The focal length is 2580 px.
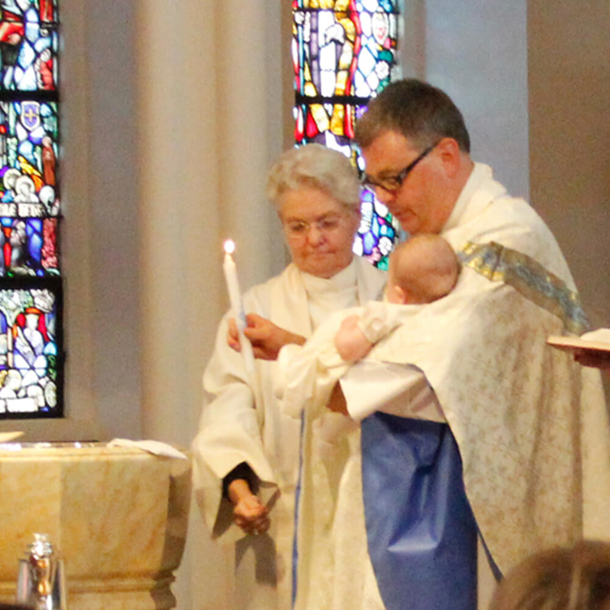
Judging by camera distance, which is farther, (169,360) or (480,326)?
(169,360)

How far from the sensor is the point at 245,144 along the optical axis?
10461mm

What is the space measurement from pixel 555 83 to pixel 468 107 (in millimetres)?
609

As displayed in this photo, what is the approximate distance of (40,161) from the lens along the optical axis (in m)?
13.0

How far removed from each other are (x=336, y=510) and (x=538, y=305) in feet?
2.42

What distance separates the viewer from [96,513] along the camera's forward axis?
265 inches

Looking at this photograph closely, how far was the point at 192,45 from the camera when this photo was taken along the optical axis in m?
10.5

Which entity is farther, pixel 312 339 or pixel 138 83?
pixel 138 83

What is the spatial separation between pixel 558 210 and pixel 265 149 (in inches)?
100

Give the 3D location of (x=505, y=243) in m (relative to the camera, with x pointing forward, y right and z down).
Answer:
(6.41, 0.50, -0.15)

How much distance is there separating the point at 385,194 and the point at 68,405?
611 cm

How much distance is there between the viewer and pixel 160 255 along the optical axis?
33.8 ft

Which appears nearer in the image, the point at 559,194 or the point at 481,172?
the point at 481,172

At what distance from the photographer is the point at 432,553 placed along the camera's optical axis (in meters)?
5.99

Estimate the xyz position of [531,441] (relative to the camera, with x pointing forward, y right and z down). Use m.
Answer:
(6.29, 0.55, 0.33)

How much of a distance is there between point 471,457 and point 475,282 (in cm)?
45

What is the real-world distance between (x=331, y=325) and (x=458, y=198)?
0.65 meters

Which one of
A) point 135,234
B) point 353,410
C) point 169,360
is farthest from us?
point 135,234

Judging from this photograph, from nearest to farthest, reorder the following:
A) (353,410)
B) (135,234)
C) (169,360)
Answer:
(353,410)
(169,360)
(135,234)

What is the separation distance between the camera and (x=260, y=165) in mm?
10508

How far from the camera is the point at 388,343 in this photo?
6137mm

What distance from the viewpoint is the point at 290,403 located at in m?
6.14

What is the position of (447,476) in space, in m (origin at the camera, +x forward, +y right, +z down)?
(6.11, 0.34, 0.41)
